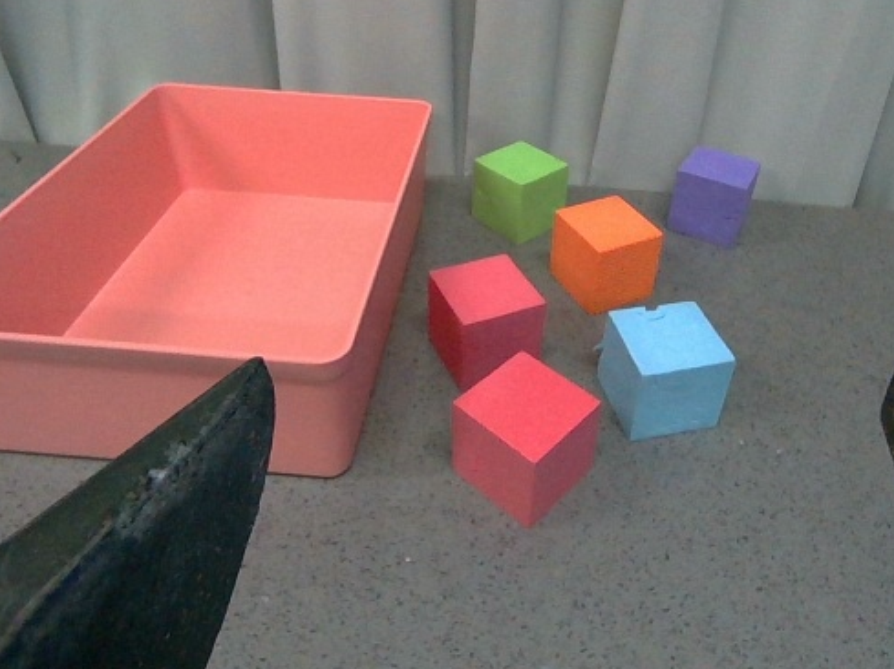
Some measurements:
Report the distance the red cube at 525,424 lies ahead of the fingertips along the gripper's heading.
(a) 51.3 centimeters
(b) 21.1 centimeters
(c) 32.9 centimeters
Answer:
(b)
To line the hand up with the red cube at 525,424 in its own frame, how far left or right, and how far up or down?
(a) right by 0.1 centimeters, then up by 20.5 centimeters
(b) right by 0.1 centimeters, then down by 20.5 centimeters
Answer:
(b)
